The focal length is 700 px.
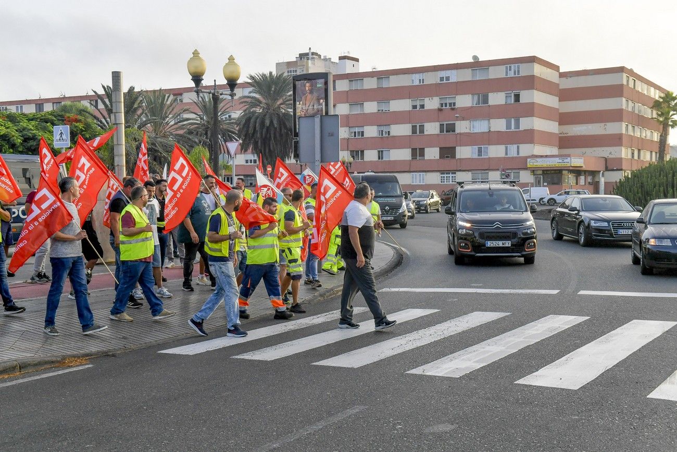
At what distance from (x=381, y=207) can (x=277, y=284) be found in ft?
67.2

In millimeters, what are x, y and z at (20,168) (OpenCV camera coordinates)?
(-10374, -1869, 22750)

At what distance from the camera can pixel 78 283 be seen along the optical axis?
8.39 m

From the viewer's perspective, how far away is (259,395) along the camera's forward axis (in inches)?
226

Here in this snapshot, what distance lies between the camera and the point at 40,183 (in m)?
8.70

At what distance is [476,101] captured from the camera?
233ft

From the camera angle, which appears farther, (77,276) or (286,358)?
(77,276)

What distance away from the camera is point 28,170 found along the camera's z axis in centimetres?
2300

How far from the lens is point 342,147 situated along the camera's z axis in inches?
3081

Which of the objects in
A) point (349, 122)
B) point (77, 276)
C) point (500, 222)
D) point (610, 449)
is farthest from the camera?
point (349, 122)

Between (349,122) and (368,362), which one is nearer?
(368,362)

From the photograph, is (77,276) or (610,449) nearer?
(610,449)

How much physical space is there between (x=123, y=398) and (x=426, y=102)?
70171mm

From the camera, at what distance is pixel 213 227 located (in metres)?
8.41

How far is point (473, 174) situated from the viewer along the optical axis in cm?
7119

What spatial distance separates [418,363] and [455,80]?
6765 cm

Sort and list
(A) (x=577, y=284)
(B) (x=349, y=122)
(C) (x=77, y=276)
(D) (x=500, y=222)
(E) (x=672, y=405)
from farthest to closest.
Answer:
(B) (x=349, y=122)
(D) (x=500, y=222)
(A) (x=577, y=284)
(C) (x=77, y=276)
(E) (x=672, y=405)

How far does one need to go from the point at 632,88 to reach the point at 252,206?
78.1 m

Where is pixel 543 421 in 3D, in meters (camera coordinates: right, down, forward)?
(1.44, 1.37, 4.89)

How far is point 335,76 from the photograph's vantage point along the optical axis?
257 feet

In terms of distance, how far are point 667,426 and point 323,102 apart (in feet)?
36.0

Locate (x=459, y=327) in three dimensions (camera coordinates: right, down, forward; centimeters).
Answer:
(148, 125, 855)

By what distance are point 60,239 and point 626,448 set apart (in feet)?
21.7
